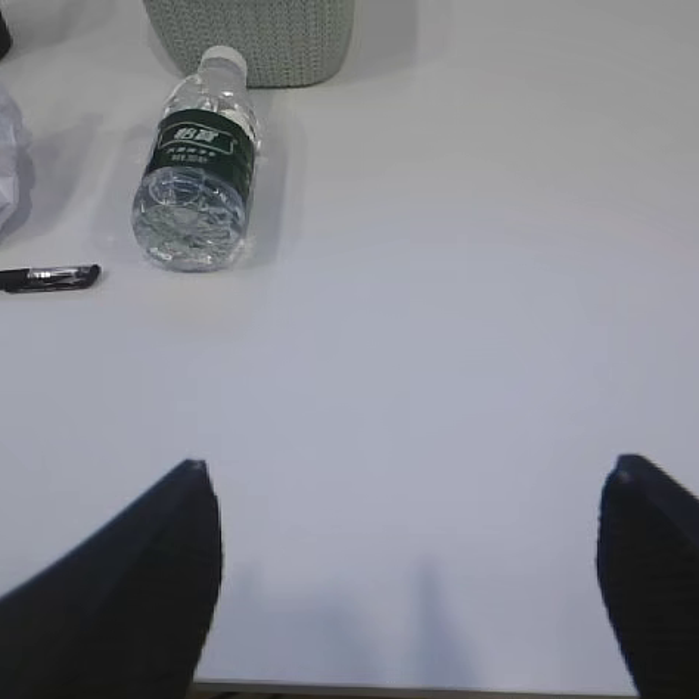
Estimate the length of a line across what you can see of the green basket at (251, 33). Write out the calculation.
Real size: about 13.4 cm
Opposite edges: (161, 44), (348, 44)
Size in pixels = 348 - 161 = 187 px
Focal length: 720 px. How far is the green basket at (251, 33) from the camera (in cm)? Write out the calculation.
Depth = focal length * real size / size in pixels = 720 * 13.4 / 187 = 51.6 cm
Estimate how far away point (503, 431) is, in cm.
37.1
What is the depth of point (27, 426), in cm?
36.8
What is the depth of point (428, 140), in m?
0.52
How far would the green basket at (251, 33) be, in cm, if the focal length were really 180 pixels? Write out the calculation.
Depth = focal length * real size / size in pixels = 180 * 13.4 / 187 = 12.9 cm
